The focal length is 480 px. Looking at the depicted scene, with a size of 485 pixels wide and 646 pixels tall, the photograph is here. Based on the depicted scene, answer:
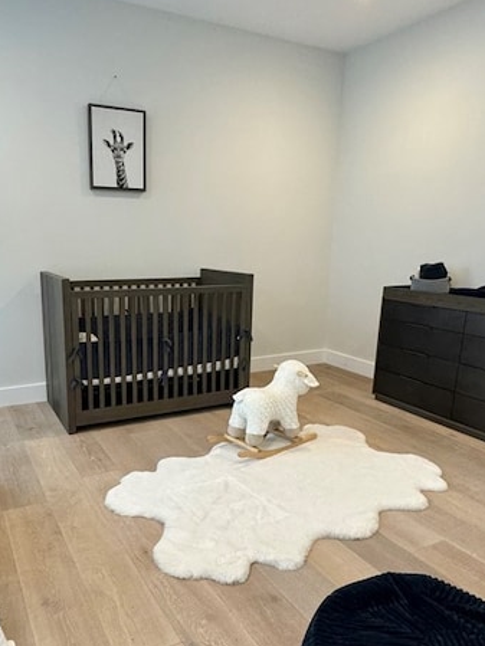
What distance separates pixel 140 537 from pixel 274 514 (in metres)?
0.60

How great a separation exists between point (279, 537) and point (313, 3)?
3460mm

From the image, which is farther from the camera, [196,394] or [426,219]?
[426,219]

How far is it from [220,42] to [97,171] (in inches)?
57.1

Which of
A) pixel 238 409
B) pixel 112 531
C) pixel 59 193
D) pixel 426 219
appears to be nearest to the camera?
pixel 112 531

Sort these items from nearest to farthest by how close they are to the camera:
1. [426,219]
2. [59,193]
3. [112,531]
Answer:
[112,531]
[59,193]
[426,219]

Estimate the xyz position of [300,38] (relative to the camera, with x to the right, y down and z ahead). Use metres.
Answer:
(0.42, -2.29, 4.16)

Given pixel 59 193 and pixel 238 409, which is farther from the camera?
pixel 59 193

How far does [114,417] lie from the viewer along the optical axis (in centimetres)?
305

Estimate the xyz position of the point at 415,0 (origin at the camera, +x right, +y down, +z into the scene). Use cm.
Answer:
(113, -217, 360)

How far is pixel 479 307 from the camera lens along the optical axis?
10.5 ft

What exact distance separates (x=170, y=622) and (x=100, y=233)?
272 centimetres

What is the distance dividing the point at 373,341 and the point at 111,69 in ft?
9.96

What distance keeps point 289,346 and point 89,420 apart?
7.51 ft

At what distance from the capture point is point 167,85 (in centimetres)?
366

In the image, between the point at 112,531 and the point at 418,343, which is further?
the point at 418,343

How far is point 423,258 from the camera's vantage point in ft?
13.4

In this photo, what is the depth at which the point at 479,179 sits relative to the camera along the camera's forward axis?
12.1 feet

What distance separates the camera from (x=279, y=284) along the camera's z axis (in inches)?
179

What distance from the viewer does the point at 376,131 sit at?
437cm

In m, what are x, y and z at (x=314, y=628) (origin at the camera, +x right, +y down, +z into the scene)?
(0.18, 0.79, 1.25)

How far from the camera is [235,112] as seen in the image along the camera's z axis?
4025 mm

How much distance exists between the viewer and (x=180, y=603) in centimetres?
159
